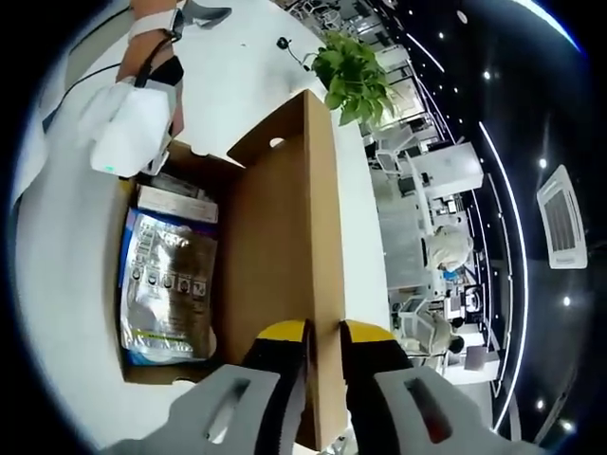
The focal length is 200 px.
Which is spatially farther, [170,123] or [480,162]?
[480,162]

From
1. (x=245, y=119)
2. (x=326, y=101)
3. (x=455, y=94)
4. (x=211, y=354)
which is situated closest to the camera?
(x=211, y=354)

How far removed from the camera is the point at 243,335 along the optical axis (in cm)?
19.4

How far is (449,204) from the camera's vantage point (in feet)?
14.037

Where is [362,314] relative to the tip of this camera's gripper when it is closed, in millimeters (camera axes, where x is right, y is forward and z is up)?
(149, 511, -231)

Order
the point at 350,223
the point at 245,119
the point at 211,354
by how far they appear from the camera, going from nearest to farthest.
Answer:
the point at 211,354 < the point at 245,119 < the point at 350,223

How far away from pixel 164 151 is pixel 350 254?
0.581 meters

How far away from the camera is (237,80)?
0.391m

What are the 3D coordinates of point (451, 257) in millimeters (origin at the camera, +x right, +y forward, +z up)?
(1489, 1826, -284)

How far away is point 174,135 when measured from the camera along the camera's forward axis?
0.529 feet

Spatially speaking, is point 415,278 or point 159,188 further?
point 415,278

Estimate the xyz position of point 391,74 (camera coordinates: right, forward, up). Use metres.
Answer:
(1.988, 3.818, 4.176)

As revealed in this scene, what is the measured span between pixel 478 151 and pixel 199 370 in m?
5.604

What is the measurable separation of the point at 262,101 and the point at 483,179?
524.9 centimetres

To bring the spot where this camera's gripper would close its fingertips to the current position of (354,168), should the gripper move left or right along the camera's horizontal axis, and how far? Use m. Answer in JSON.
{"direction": "right", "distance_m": 0.152}

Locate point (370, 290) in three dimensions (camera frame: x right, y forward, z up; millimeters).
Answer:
(204, 716, -223)

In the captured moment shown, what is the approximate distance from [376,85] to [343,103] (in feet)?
0.394

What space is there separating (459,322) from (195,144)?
3.332 metres

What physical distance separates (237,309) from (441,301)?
3125 mm

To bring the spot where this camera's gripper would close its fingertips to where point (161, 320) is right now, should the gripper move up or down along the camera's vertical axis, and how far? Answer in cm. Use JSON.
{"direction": "down", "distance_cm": 4.6}

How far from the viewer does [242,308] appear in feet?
0.661

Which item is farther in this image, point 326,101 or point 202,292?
point 326,101

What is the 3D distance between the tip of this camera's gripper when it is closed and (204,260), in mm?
183

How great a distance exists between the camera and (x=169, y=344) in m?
0.155

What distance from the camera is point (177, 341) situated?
16.6 centimetres

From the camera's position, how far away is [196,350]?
18.1 cm

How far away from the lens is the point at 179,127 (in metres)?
0.163
